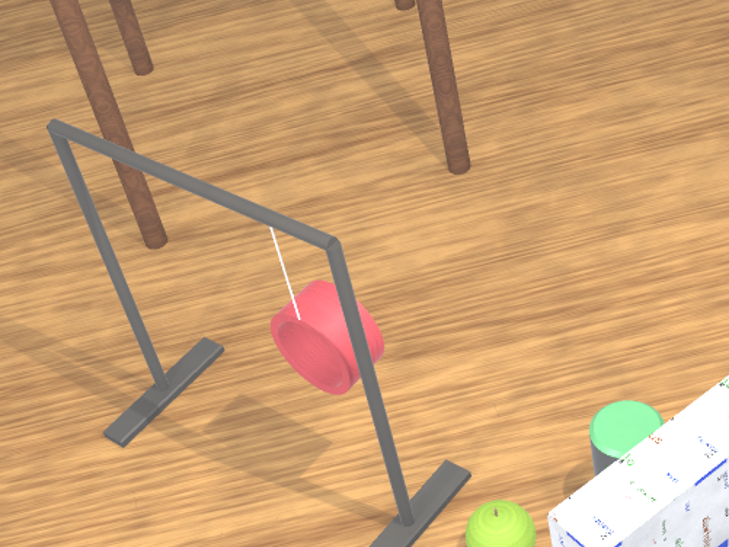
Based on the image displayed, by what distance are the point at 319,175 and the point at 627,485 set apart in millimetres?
739

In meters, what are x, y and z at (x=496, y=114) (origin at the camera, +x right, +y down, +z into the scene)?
(0.167, -0.201, 1.823)

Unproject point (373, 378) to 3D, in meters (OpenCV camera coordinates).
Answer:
(0.007, 0.090, 1.232)

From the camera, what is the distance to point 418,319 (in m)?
1.586

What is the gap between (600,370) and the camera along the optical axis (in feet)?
4.867

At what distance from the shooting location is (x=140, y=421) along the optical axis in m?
1.536

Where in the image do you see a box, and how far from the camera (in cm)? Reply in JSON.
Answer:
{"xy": [675, 511], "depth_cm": 117.5}

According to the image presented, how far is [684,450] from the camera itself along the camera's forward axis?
1195mm

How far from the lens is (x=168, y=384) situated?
156.2 centimetres

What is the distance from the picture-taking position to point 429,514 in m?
1.377

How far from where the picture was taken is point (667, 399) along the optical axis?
1440 mm

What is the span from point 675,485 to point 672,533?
46mm

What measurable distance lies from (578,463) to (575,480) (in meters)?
0.021

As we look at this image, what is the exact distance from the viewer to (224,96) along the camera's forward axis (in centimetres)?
196.3
